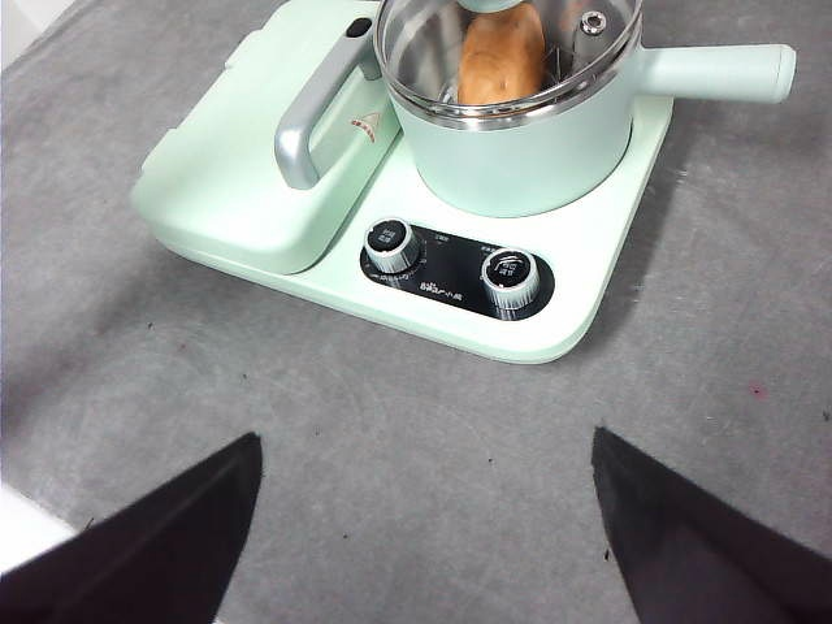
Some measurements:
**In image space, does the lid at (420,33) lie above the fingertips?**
yes

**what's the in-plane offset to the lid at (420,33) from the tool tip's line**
left 0.4 cm, up 10.1 cm

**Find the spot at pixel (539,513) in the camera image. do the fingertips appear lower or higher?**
higher

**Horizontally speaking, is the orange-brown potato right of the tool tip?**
yes

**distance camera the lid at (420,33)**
around 37.6 cm

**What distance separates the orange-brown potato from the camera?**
around 34.7 cm

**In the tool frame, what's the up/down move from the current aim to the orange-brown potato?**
up 9.0 cm

